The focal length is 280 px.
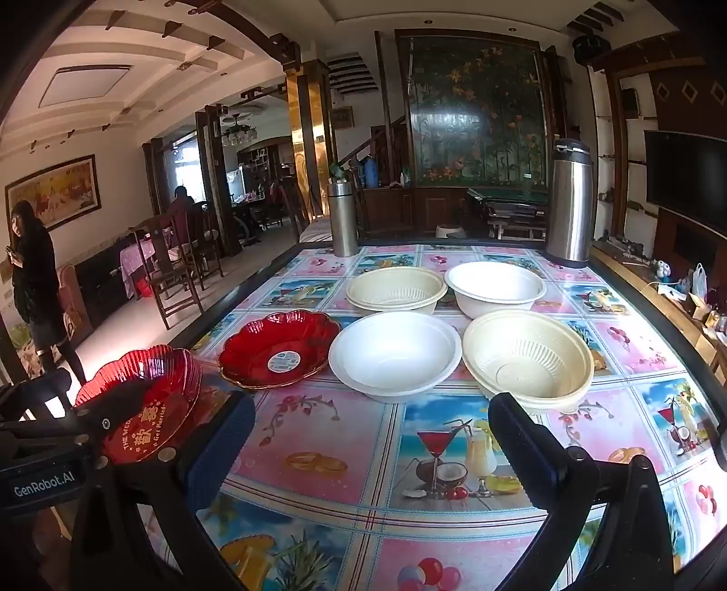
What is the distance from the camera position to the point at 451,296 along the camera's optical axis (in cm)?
45.4

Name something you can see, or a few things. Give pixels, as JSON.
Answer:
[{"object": "cluttered shelf", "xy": [682, 291]}, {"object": "standing person", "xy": [37, 282]}]

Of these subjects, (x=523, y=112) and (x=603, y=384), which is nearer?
(x=603, y=384)

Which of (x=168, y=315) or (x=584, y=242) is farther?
(x=168, y=315)

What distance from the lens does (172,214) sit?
1892 mm

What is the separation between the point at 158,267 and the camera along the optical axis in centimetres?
194.0

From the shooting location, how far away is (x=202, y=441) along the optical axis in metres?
0.07

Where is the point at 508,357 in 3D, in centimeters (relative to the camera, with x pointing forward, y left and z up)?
(30.7, -16.6, -5.4)

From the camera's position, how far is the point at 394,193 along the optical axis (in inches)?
120.40

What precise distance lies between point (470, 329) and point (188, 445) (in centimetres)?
26.9

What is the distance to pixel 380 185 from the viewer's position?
3223mm

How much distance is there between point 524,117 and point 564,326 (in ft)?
12.23

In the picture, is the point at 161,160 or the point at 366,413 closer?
the point at 366,413

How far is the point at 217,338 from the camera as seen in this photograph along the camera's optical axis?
407 mm

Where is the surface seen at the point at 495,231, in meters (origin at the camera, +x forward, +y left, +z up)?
(2.151, -1.062, 0.693)

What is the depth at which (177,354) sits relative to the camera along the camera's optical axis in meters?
0.29

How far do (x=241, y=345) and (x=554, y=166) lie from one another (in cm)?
74.6

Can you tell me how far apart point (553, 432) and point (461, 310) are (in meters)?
0.23
